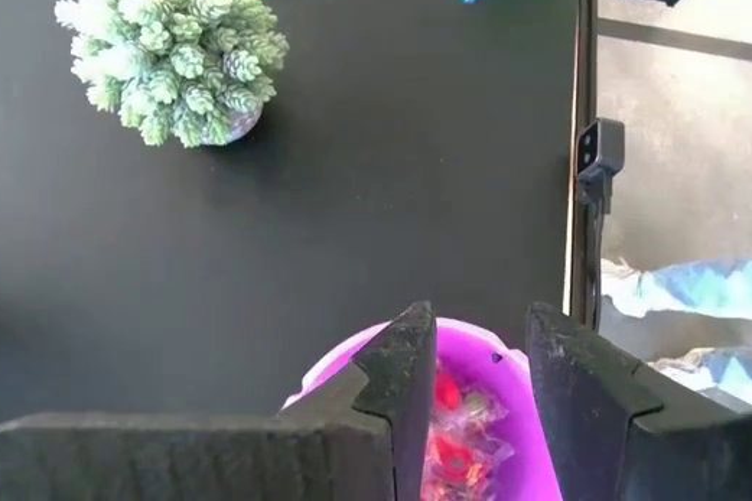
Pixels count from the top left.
For alignment with the purple basket at (513,415), is a left correction of the hand required?
No.

What's the vertical misalignment between the gripper heading and the purple basket at (513,415), seen in the wrist cam?
18 cm down.

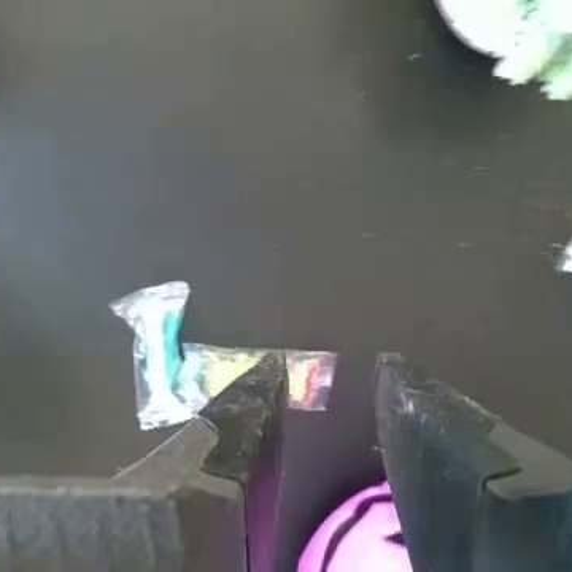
For alignment with the pale wrapped sweet at (158,355), is a left correction of the hand required?
Yes.

